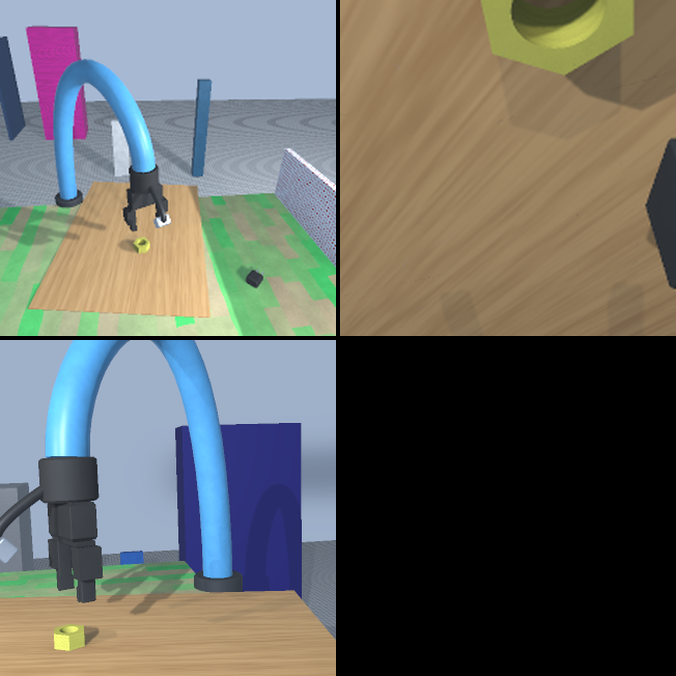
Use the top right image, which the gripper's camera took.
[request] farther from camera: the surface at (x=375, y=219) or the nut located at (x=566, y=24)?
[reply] The surface at (x=375, y=219)
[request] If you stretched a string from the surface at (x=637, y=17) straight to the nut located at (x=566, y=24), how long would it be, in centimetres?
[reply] 2.6 centimetres
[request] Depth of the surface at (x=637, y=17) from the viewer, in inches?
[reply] 5.9 inches
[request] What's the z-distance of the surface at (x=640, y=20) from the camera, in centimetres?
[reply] 15.2 centimetres
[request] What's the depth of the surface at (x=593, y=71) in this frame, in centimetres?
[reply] 16.7 centimetres
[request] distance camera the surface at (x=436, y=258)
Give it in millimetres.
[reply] 262 millimetres
